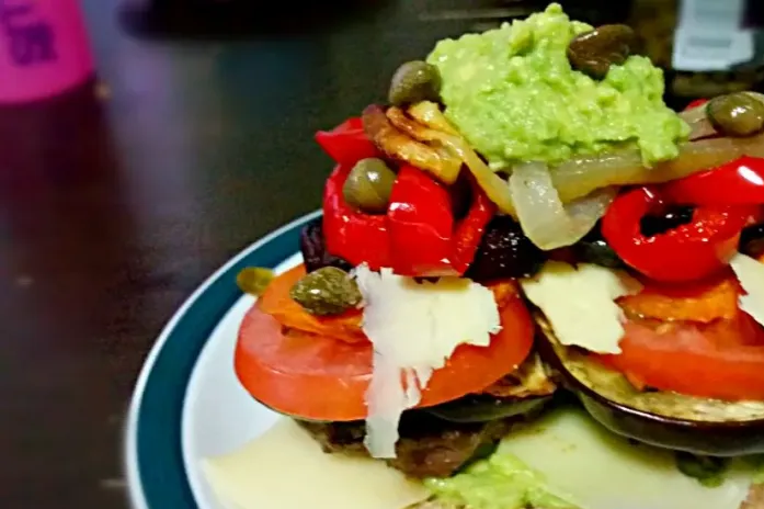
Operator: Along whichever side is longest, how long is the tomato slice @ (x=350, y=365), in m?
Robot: 0.067 metres
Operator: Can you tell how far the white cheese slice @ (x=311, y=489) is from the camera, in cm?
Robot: 34.2 centimetres
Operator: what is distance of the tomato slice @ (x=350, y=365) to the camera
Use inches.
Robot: 12.7 inches
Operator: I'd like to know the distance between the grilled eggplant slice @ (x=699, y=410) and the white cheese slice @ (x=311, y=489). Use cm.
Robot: 9.6 centimetres
